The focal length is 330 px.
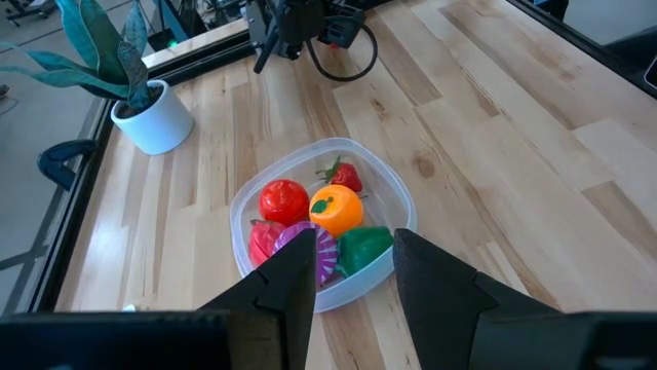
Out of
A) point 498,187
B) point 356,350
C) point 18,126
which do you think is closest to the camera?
point 356,350

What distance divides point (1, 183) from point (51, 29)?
3.003 metres

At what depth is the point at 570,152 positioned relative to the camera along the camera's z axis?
1.104ft

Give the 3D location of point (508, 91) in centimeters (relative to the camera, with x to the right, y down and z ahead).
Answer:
(22.1, -12.0, 41.1)

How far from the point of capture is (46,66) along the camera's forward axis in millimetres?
400

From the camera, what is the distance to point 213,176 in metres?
0.464

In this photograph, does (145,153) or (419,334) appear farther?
(145,153)

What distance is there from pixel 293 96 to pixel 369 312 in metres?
0.361

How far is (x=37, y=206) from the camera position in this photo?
2.173 m

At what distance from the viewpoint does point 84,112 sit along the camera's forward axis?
2811 mm

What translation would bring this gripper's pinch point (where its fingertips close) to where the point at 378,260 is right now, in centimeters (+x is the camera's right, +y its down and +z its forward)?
(2.8, 3.9, 16.0)

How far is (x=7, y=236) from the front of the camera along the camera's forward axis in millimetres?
2058

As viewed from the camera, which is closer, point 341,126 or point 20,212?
point 341,126

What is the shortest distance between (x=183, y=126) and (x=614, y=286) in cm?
56.1

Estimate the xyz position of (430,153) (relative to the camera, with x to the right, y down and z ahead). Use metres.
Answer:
(0.115, -0.040, 0.385)

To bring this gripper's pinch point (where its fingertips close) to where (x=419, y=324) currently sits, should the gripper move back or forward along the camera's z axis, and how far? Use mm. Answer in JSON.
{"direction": "back", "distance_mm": 25}

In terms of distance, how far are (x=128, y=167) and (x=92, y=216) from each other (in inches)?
3.69

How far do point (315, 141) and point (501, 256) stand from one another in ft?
0.865

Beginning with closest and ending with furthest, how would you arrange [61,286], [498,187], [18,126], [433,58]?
1. [498,187]
2. [61,286]
3. [433,58]
4. [18,126]

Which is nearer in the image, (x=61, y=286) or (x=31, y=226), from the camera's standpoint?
(x=61, y=286)

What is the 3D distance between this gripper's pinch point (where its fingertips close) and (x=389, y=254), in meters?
0.172

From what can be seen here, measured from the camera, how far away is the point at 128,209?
46.8 cm

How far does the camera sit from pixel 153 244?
1.361 feet

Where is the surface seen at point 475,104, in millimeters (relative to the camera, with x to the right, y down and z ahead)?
(180, -105, 413)

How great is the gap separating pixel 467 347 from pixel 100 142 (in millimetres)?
686

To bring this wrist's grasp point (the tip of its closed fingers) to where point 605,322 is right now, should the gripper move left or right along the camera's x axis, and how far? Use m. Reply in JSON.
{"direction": "right", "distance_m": 0.020}

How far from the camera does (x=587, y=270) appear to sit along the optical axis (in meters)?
0.269
